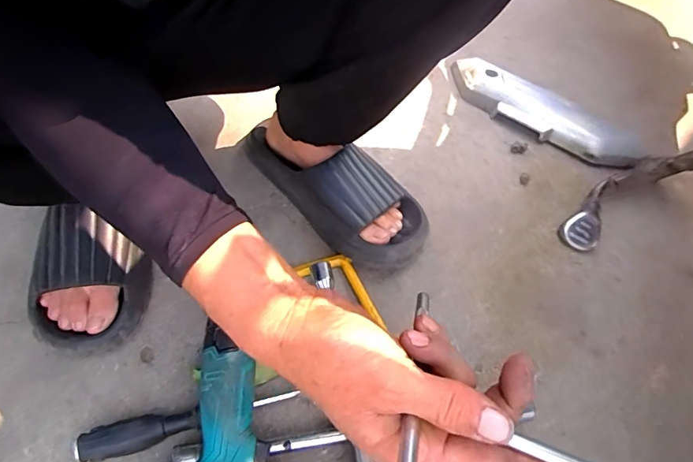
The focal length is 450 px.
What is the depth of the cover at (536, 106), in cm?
71.0
